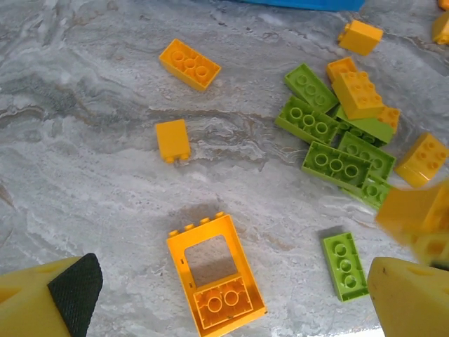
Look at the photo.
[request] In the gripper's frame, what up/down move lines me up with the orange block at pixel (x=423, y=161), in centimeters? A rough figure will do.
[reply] 5 down
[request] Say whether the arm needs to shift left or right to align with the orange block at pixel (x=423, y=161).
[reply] right
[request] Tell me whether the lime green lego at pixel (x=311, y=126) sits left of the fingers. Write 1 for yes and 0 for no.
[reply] 0
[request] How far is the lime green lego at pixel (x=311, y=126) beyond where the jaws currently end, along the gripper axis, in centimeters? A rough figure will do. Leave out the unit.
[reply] 22
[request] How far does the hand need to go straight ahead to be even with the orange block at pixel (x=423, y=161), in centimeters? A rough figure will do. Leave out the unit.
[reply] 21
